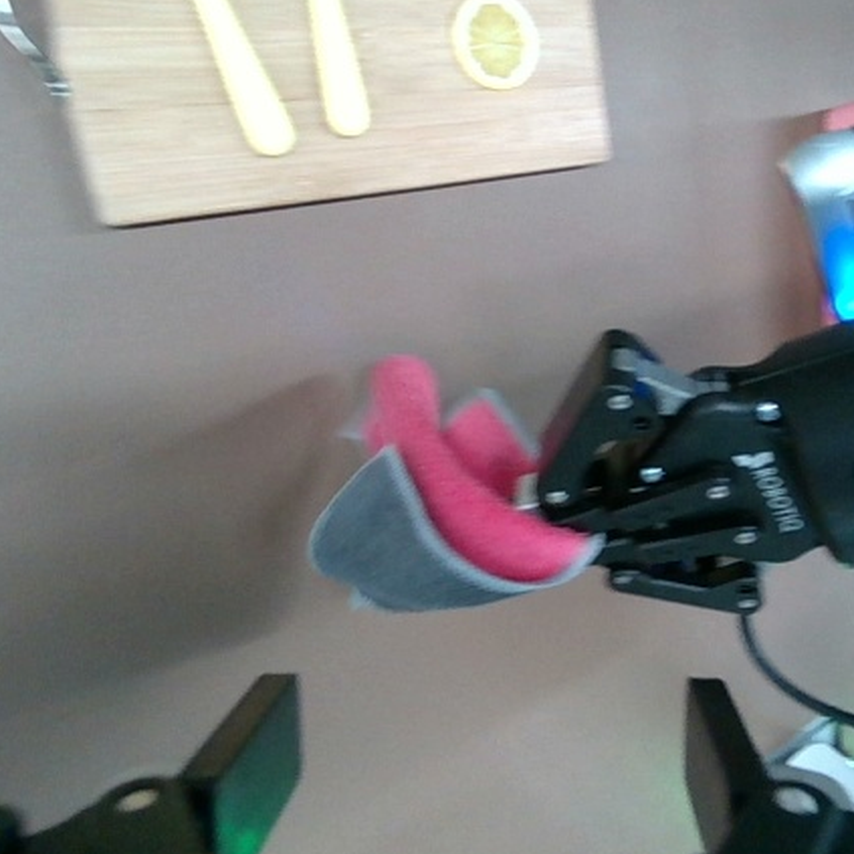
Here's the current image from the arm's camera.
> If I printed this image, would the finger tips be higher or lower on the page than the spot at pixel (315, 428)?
Lower.
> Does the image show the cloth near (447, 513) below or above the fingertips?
Above.
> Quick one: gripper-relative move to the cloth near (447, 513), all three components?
Left 1.1 inches / up 0.3 inches / forward 5.9 inches.
